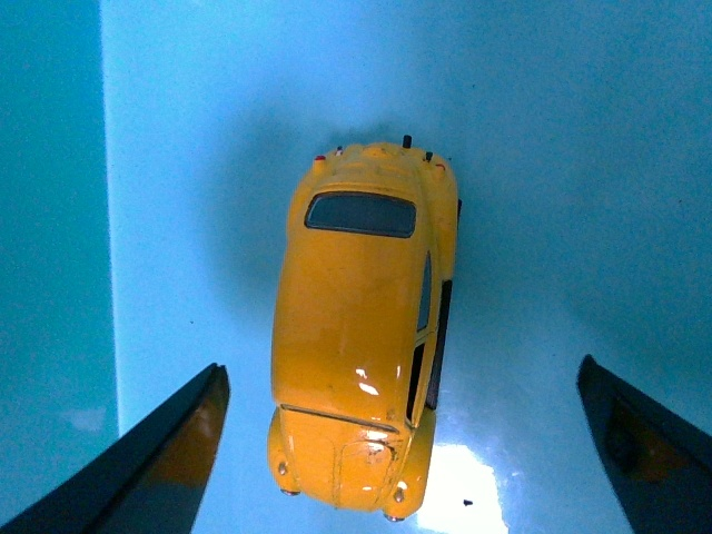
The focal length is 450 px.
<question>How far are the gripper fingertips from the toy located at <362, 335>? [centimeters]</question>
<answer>1.4 cm</answer>
